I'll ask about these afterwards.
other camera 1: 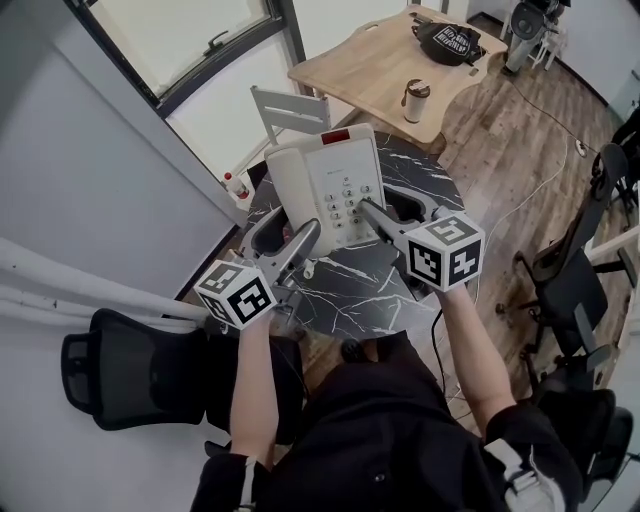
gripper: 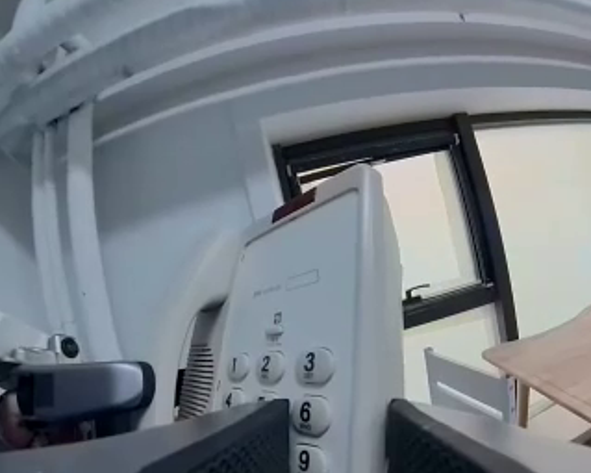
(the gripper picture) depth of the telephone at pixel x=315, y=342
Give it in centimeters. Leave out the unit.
10.2
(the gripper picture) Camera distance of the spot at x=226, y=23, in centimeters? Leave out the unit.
75.4
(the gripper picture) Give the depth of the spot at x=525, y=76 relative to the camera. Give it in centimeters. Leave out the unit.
96.1
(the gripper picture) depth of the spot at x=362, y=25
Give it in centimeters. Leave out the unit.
91.1
